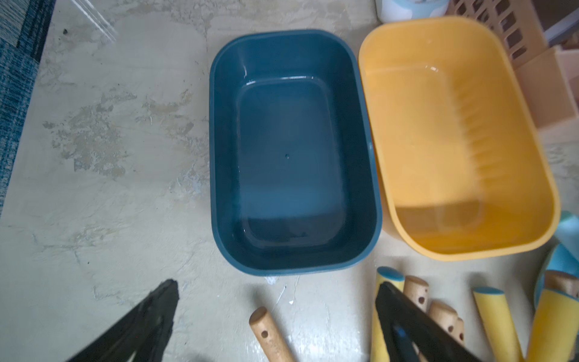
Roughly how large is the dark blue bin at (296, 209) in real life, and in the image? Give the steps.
True span ≈ 24.1 cm
Edges: (278, 32), (302, 273)
Span in pixels = √((302 - 278)² + (273 - 32)²) = 242 px
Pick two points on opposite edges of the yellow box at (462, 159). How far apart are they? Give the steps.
True span ≈ 23.4 cm
Edges: (442, 17), (477, 258)
Span in pixels = √((477 - 442)² + (258 - 17)²) = 244 px
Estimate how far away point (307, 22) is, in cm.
30.8
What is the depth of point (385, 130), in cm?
26.8
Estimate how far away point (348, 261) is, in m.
0.184
